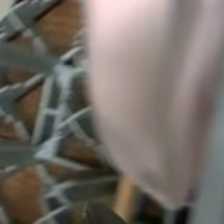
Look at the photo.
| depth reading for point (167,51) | 10.7 cm |
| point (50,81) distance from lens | 29.7 cm |
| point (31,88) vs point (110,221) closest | point (110,221) |
